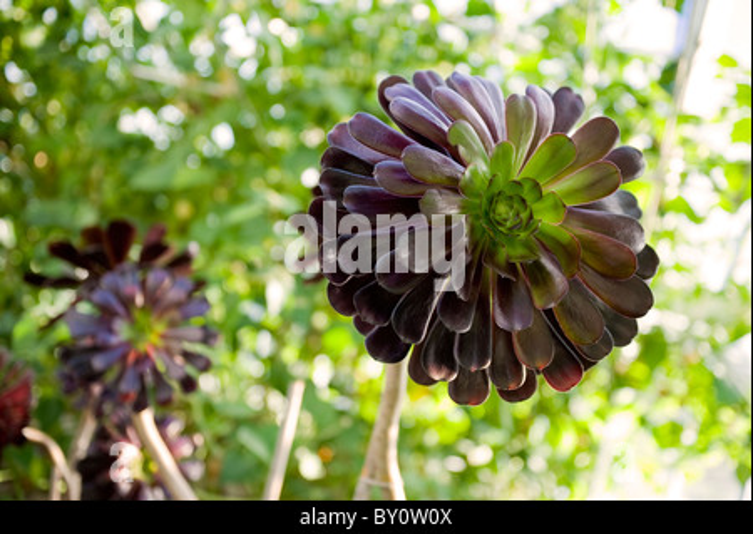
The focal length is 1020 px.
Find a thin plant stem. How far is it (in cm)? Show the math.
Location: (385, 441)
Endpoints: (370, 498), (397, 364)
Size in the image = sqrt((397 - 370)^2 + (498 - 364)^2) = 137 px
Physical size ≈ 8.6 cm
Distance from the camera = focal length * physical size / size in the image = 1020 * 8.6 / 137 = 64.0 cm
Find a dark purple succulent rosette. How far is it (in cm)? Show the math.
Location: (511, 238)
Endpoints: (380, 87), (591, 365)
Size in the image = sqrt((591 - 380)^2 + (365 - 87)^2) = 349 px
Physical size ≈ 18.8 cm
Distance from the camera = focal length * physical size / size in the image = 1020 * 18.8 / 349 = 54.9 cm
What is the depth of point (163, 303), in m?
0.800
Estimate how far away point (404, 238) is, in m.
0.528
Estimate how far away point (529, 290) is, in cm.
54.5
